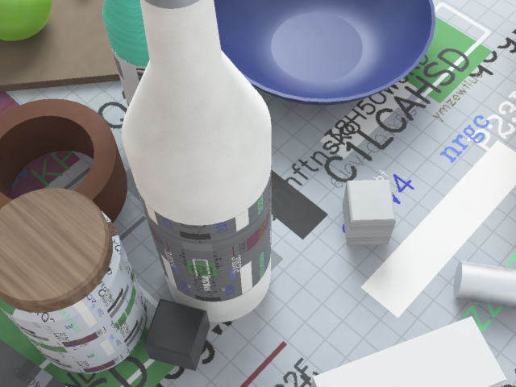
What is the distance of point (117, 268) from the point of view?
16.00 inches

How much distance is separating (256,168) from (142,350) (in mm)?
203

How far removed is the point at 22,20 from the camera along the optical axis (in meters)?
0.587

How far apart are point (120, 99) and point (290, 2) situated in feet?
0.590

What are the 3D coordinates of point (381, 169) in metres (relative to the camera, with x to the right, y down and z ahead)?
(0.098, -0.019, 0.564)

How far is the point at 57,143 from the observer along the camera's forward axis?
56.8 cm

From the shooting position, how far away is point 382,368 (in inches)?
17.86

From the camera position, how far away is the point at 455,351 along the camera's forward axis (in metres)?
0.458

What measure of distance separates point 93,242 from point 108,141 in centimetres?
14.7

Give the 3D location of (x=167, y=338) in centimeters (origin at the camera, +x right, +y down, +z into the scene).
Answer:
(-5.9, 9.5, 46.4)

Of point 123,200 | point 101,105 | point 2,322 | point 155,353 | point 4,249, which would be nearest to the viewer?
point 4,249

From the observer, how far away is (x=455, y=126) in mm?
584

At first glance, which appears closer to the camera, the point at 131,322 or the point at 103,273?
the point at 103,273

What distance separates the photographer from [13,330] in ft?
1.647

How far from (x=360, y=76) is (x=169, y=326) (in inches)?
10.81

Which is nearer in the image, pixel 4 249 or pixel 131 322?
pixel 4 249

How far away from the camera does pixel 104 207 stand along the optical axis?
1.704ft
